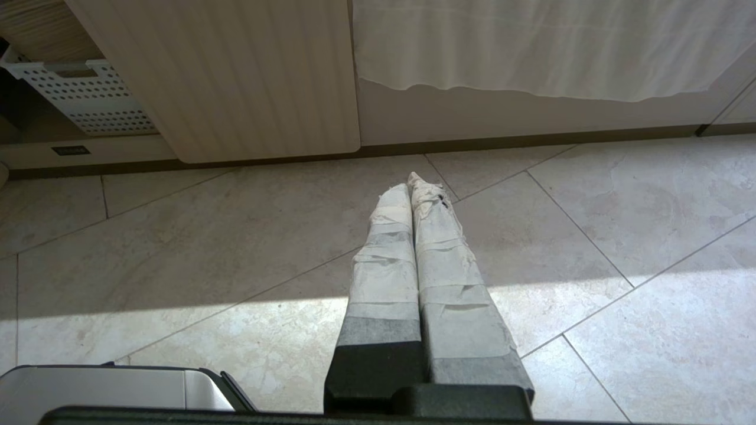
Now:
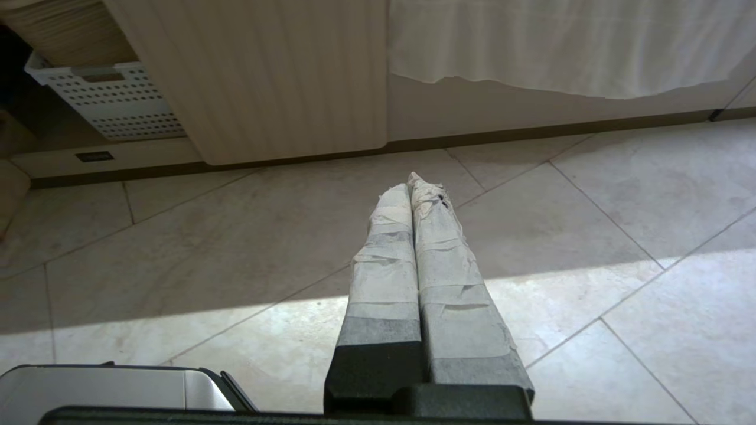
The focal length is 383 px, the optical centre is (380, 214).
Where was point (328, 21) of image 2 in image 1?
[290, 25]
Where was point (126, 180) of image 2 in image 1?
[104, 175]
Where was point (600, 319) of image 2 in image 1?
[562, 335]
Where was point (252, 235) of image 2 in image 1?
[221, 235]
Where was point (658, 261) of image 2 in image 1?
[628, 278]
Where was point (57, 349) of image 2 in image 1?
[20, 339]
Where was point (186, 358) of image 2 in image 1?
[144, 354]
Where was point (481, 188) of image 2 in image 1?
[454, 196]
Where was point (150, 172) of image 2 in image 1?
[128, 168]
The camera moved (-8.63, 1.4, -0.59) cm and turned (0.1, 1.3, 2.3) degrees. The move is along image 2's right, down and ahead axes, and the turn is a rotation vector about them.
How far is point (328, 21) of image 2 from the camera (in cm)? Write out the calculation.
Same point in image 1: (290, 25)
Lens distortion: small
With the camera's turn undone = (290, 25) rotated by (-0.1, -1.3, -2.3) degrees = (273, 29)
Disparity in x = 273 - 328 = -55 px
Pixels from centre = 273 - 380 = -107 px
Depth = (focal length * move right - pixels from centre * move ahead) / disparity = (383 * (-8.63) - (-107) * (-0.59)) / (-55) = (-3305.29 - 63.13) / (-55) = -3368.42 / (-55) = 61.2 cm
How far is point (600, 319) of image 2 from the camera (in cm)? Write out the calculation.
Same point in image 1: (562, 335)
Lens distortion: small
With the camera's turn undone = (562, 335) rotated by (-0.1, -1.3, -2.3) degrees = (556, 327)
Disparity in x = 556 - 600 = -44 px
Pixels from centre = 556 - 380 = 176 px
Depth = (focal length * move right - pixels from centre * move ahead) / disparity = (383 * (-8.63) - 176 * (-0.59)) / (-44) = (-3305.29 - (-103.84)) / (-44) = -3201.45 / (-44) = 72.8 cm
